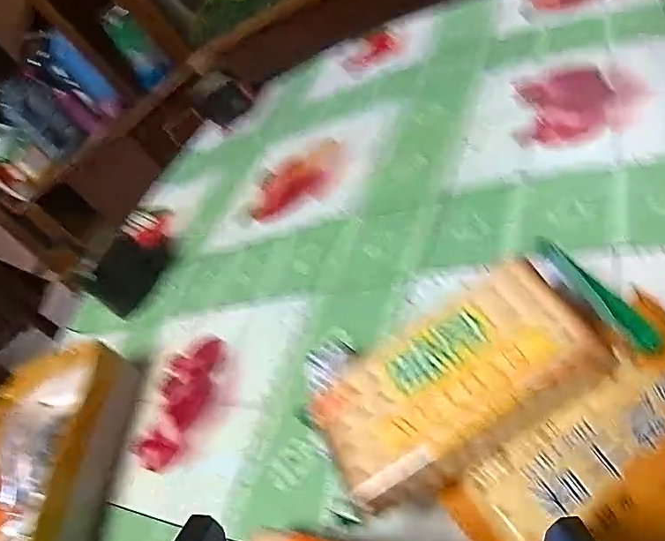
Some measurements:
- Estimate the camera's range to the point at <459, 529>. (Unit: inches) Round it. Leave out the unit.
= 6
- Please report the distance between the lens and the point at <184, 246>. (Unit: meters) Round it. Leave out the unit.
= 0.45
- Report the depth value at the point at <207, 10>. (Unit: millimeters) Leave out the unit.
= 1345
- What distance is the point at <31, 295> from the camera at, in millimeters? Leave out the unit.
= 3367
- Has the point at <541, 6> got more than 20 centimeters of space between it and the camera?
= Yes.
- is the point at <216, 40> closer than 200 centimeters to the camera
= Yes.
